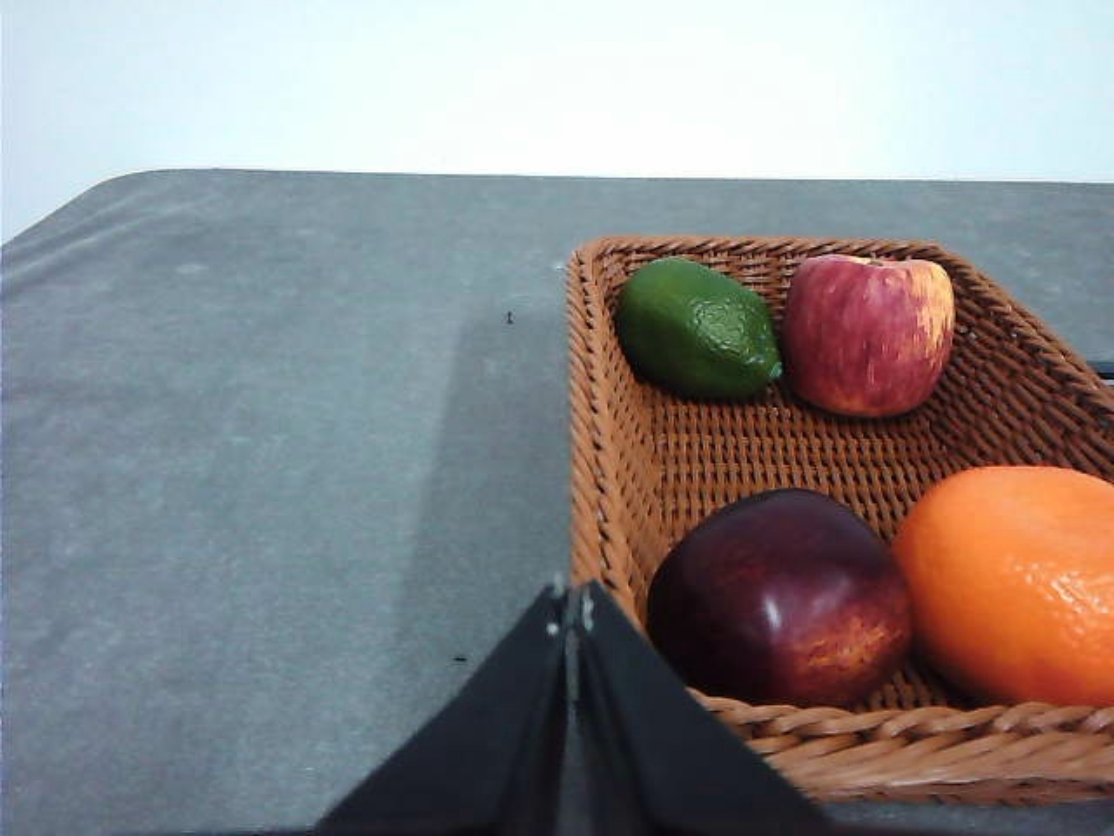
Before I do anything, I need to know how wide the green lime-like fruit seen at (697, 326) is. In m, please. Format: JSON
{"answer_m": 0.058}
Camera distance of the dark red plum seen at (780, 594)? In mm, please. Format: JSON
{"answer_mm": 196}
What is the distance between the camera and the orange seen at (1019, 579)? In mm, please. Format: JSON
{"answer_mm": 205}
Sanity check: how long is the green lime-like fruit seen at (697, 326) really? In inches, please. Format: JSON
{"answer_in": 3.2}
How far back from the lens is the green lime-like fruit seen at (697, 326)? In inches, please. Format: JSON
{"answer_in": 13.6}
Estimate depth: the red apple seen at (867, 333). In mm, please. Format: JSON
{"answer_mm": 326}
